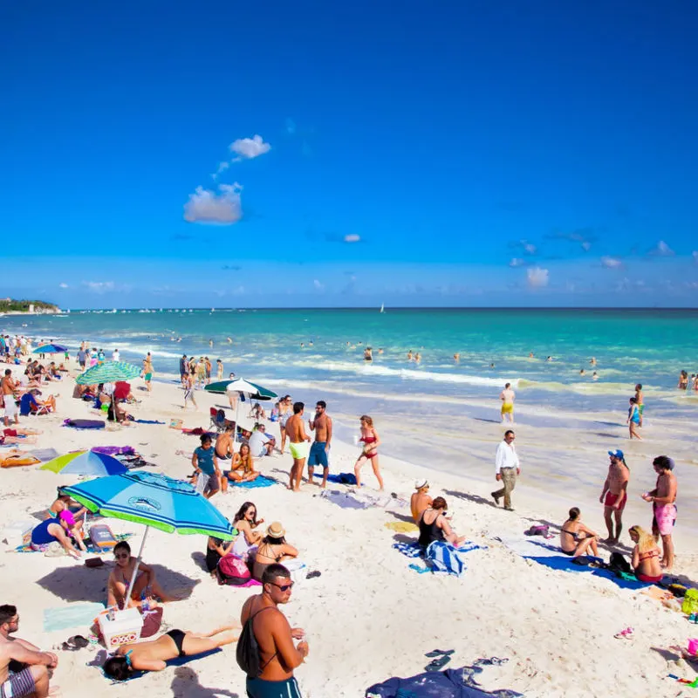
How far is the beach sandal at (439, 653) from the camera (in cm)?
563.3
